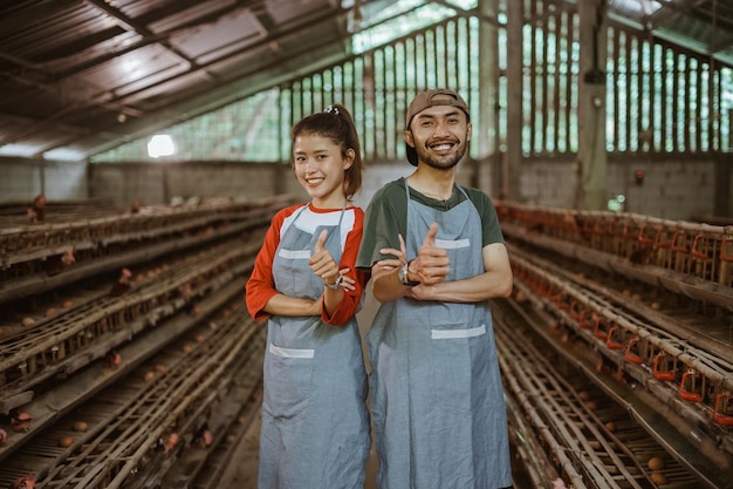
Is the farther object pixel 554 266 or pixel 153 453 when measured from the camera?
pixel 554 266

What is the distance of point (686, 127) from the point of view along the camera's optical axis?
14312mm

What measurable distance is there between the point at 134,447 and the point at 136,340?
1.49m

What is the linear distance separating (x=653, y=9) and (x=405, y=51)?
5.36 metres

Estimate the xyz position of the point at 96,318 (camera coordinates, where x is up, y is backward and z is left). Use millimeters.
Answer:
(-399, -3584, 1459)

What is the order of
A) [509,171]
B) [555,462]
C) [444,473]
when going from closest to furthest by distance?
1. [444,473]
2. [555,462]
3. [509,171]

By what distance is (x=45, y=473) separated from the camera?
2.90m

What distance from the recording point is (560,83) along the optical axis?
47.9ft

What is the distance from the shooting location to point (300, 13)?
11.1 metres

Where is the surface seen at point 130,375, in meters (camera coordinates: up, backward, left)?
(-0.89, -4.51, 1.60)

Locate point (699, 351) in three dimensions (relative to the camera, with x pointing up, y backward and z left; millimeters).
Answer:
(-417, -2596, -1304)

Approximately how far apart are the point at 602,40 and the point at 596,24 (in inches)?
9.0

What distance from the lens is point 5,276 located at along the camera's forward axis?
10.9ft

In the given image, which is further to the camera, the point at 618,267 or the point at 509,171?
the point at 509,171

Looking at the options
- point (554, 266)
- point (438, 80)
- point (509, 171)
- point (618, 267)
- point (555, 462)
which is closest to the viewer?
point (555, 462)

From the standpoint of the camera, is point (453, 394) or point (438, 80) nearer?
point (453, 394)

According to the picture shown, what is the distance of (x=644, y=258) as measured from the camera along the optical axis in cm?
371

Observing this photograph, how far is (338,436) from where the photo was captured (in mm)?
2215

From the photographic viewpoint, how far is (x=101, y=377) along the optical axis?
12.0 feet

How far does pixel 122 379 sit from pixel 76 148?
10091 millimetres

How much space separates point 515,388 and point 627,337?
0.93m

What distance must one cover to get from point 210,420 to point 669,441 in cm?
310

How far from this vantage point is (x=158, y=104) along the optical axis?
41.4 feet
